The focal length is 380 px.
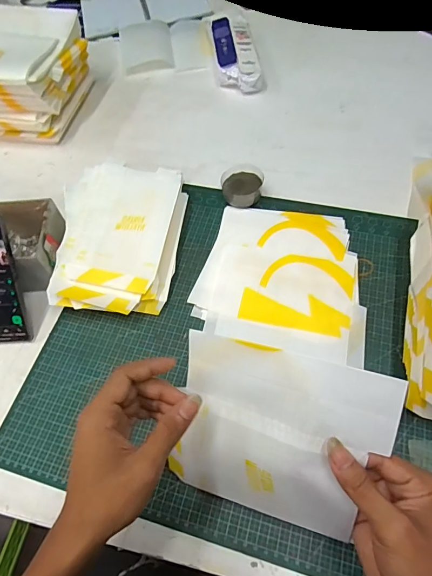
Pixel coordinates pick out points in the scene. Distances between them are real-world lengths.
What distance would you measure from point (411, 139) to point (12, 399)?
0.72 meters

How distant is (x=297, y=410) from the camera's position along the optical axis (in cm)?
29.6

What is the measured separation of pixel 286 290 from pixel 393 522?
0.28 meters

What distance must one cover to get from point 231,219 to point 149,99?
1.154 ft

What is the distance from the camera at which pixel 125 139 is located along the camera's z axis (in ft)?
2.26

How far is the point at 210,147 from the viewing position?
2.171 ft

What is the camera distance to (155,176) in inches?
21.69

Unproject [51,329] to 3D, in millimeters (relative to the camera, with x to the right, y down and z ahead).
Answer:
(-218, 55, 499)

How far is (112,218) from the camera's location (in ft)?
1.70

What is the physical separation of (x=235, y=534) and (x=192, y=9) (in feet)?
3.48

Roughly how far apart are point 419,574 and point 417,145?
60.9 cm

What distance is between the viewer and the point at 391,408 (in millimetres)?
276

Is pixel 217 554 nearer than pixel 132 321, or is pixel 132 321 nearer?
pixel 217 554

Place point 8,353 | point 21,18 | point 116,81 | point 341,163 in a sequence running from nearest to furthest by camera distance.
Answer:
point 8,353 < point 341,163 < point 21,18 < point 116,81

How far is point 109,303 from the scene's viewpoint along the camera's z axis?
0.47 meters

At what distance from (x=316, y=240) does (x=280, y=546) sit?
0.36m

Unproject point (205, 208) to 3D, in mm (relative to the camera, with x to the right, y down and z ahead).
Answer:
(-16, -123, 584)

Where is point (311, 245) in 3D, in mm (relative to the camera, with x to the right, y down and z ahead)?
(133, -59, 522)

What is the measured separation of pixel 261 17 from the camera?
0.89 meters

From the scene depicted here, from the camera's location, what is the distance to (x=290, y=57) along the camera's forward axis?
791mm

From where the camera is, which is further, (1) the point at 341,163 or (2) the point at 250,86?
(2) the point at 250,86

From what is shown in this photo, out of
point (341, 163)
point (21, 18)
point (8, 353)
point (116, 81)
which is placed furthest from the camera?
point (116, 81)

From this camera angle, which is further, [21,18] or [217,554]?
[21,18]
